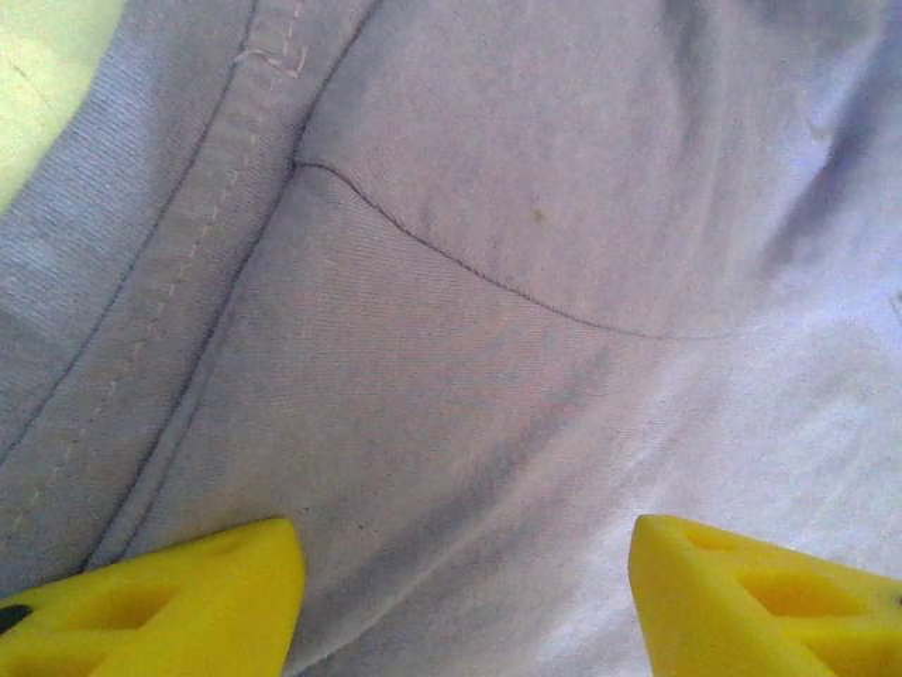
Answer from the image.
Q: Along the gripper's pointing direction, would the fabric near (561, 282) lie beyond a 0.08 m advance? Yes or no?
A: No
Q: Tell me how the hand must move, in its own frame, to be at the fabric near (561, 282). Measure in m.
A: right: 0.022 / up: 0.031 / forward: 0.044
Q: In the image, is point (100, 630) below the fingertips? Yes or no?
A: Yes
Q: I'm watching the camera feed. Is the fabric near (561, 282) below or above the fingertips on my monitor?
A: Above
